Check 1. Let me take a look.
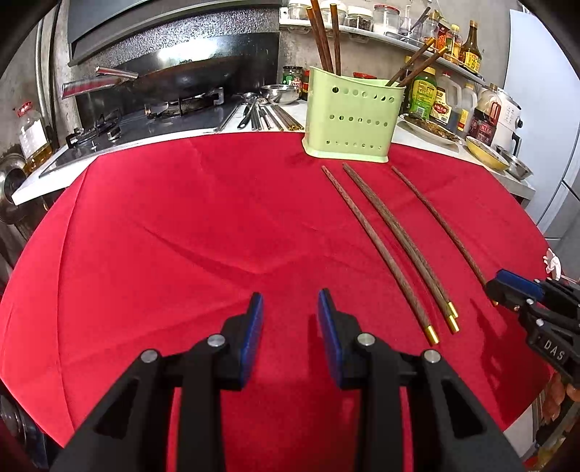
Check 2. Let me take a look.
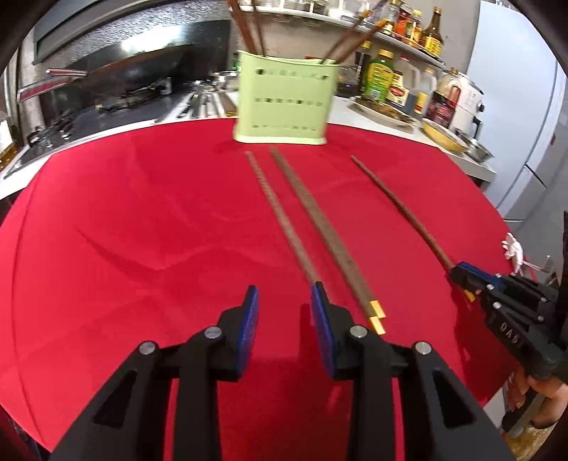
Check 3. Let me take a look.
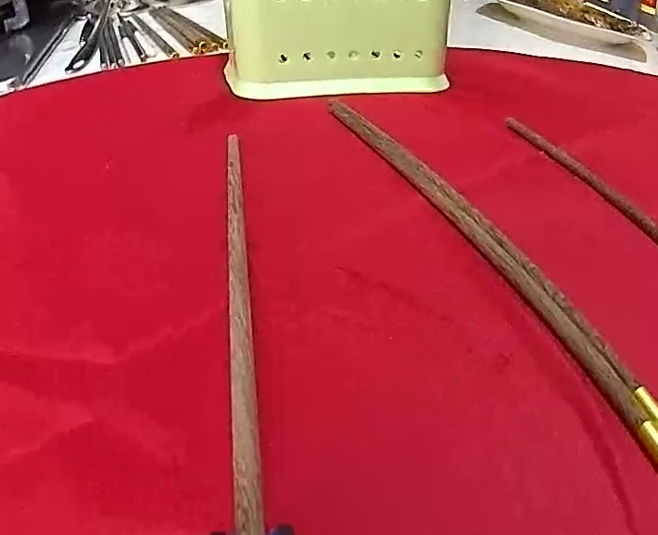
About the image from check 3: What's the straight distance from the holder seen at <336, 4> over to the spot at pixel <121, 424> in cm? about 27.1 centimeters
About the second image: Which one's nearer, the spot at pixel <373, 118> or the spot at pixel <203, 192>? the spot at pixel <203, 192>
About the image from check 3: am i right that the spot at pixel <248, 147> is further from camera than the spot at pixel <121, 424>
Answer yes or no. yes
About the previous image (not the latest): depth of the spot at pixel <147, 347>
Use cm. about 6.3 centimeters
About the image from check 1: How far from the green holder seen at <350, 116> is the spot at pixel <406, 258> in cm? about 21.1 centimeters
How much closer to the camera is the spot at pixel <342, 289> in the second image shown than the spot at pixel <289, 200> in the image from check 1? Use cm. 8.0 centimeters
